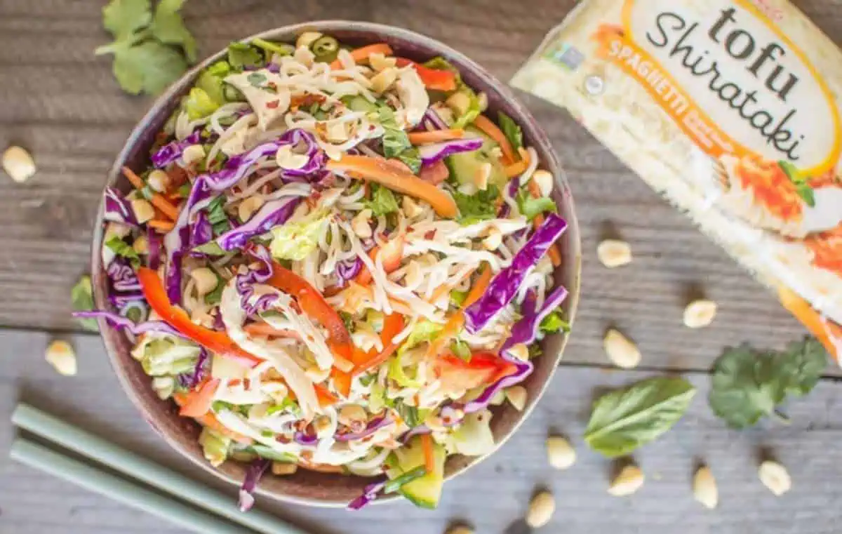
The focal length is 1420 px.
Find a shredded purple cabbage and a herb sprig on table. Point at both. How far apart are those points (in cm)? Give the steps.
Shredded purple cabbage: pixel (224, 182), depth ≈ 55.9 cm
Herb sprig on table: pixel (763, 379), depth ≈ 69.0 cm
Gap in the image plane ≈ 25.8 cm
Depth gap = 69.0 − 55.9 = 13.1 cm
Straight-line distance = √(gap in the image plane² + depth gap²) = √(25.8² + 13.1²) = 28.9 cm
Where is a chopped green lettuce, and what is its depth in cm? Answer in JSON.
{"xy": [165, 354], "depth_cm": 58.3}
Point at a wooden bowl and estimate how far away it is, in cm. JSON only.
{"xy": [306, 478], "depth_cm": 62.1}
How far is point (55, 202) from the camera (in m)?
0.66
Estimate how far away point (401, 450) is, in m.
0.61
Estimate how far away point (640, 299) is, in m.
0.68
